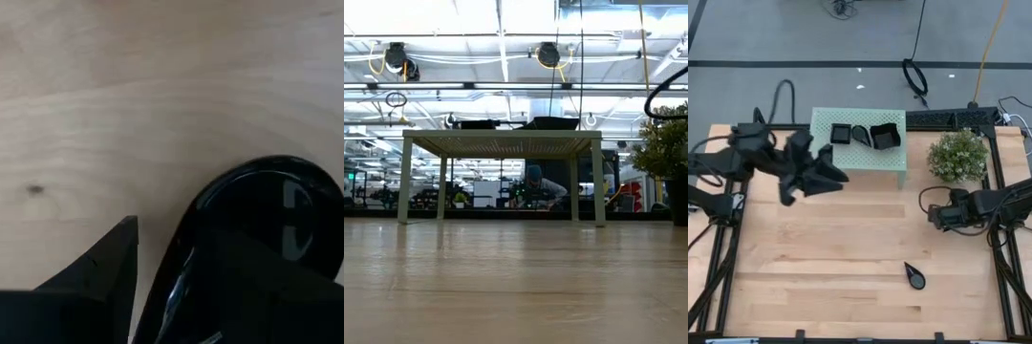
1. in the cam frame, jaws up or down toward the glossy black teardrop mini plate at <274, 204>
up
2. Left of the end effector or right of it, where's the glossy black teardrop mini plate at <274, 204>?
right
